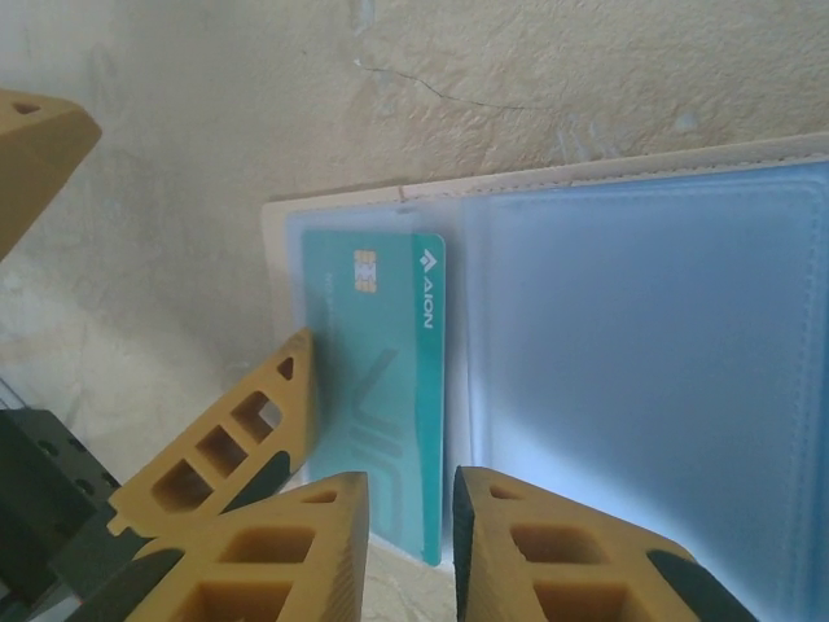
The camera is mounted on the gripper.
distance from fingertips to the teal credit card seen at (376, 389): 4.9 cm
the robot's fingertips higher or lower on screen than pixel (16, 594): higher
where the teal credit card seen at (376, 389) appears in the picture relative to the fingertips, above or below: above
